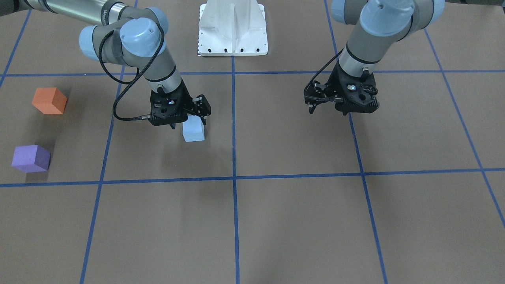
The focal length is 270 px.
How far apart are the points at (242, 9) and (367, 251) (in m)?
0.861
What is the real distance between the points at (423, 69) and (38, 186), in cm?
137.6
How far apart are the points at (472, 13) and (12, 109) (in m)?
1.834
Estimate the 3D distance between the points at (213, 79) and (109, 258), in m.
0.642
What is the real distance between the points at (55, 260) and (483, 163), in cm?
131.2
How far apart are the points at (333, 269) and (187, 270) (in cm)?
39.5
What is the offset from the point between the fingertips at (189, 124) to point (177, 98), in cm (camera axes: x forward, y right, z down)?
-14.3, 0.6, -5.2
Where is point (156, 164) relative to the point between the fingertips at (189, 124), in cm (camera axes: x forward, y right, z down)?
5.1, -11.3, 11.9
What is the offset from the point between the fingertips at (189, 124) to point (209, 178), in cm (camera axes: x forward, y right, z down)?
3.7, 5.4, 16.0
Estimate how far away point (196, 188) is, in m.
0.814
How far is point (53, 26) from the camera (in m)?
1.053
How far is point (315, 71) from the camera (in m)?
1.017
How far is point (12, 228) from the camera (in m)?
0.745
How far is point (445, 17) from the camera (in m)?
1.187
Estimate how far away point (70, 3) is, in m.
0.663
